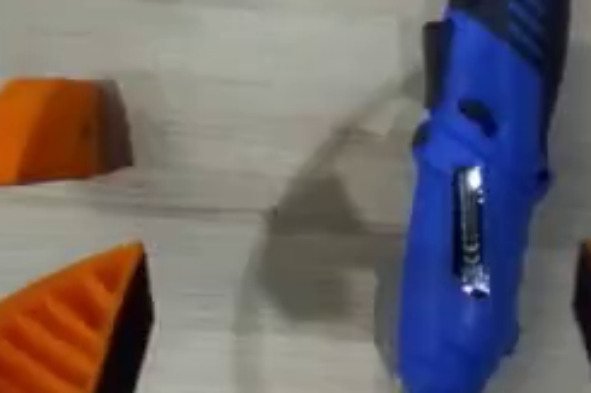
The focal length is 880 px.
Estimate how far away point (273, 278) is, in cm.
37.6
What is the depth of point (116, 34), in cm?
37.2
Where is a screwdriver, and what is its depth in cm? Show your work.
Pixel: (481, 162)
Opposite edges: (413, 161), (549, 180)
Apparent size = sqrt((549 - 413)**2 + (180 - 161)**2) = 137 px
True size ~ 5.3 cm
Depth = focal length * true size / apparent size = 880 * 5.3 / 137 = 34.0 cm
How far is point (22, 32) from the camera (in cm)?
37.4
